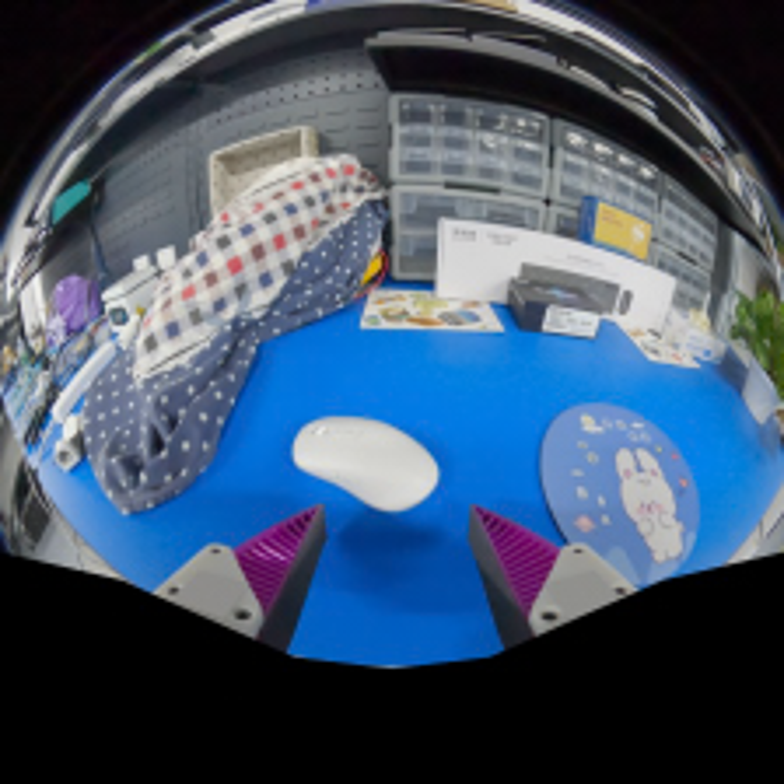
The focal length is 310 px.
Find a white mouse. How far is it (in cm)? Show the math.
Location: (372, 460)
Opposite edges: (349, 491), (386, 423)
Span in the image = sqrt((386 - 349)^2 + (491 - 423)^2) = 77 px
True span: about 6.1 cm
Distance = focal length * true span / span in the image = 310 * 6.1 / 77 = 24.6 cm
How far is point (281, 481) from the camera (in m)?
0.233
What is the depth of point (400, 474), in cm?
21.8
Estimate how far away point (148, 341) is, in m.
0.285
